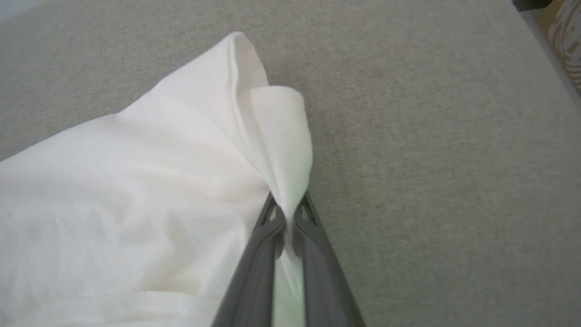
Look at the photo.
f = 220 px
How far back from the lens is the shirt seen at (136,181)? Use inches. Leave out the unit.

5.8

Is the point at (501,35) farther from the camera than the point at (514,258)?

yep

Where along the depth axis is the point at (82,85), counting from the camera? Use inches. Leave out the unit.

7.0

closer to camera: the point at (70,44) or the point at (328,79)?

point at (328,79)

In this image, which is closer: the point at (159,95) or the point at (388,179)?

point at (388,179)

